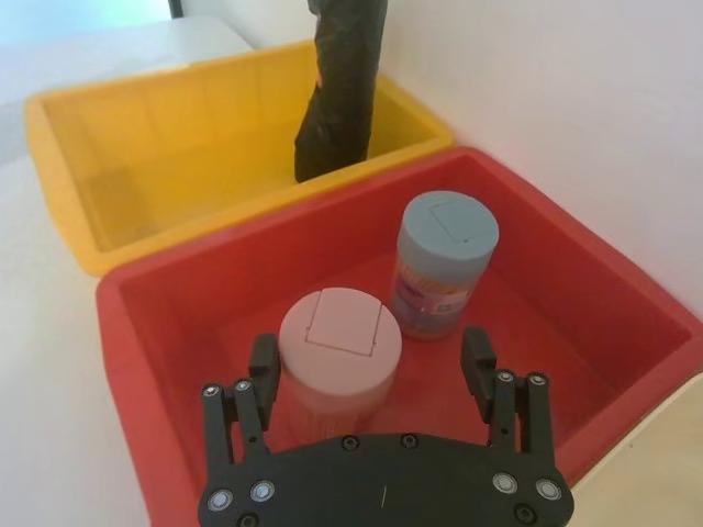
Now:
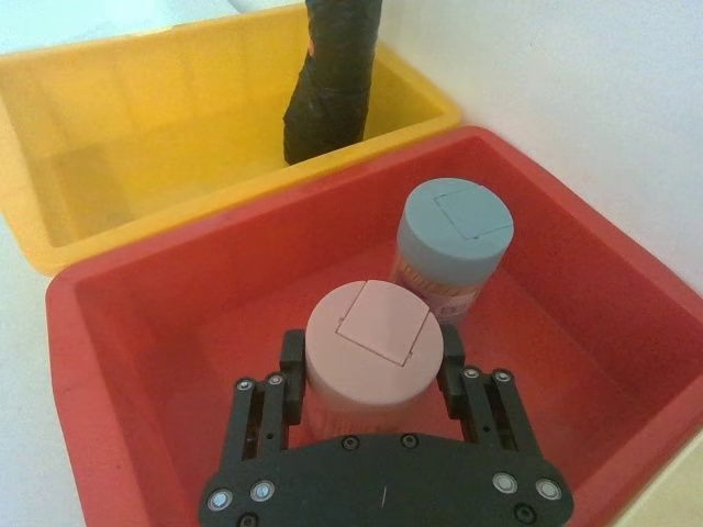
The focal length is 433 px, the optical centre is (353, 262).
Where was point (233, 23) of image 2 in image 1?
[249, 59]
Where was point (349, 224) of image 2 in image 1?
[355, 234]
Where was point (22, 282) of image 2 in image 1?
[62, 289]
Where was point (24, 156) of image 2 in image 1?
[71, 177]
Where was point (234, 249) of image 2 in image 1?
[254, 255]
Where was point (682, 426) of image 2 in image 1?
[647, 400]
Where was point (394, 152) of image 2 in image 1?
[395, 169]
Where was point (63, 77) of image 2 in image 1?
[99, 108]
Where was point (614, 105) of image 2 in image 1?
[585, 126]
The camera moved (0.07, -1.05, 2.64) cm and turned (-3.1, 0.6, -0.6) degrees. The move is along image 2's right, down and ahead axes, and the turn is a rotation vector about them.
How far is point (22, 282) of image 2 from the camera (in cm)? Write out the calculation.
Same point in image 1: (62, 289)
Lens distortion: small
With the camera's turn undone = (62, 289) rotated by (3.1, -0.6, 0.6) degrees = (56, 263)
Shift in x = 56 - 22 = 34 px
Pixels from centre = 56 - 353 = -297 px
Depth = (focal length * move right - pixels from centre * move ahead) / shift = (433 * 0.07 - (-297) * 2.64) / 34 = (30.31 - (-784.08)) / 34 = 814.39 / 34 = 24.0 cm
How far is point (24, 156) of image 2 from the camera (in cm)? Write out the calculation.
Same point in image 1: (71, 177)
Lens distortion: small
With the camera's turn undone = (71, 177) rotated by (3.1, -0.6, 0.6) degrees = (62, 149)
Shift in x = 62 - 24 = 38 px
Pixels from centre = 62 - 353 = -291 px
Depth = (focal length * move right - pixels from centre * move ahead) / shift = (433 * 0.07 - (-291) * 2.64) / 38 = (30.31 - (-768.24)) / 38 = 798.55 / 38 = 21.0 cm
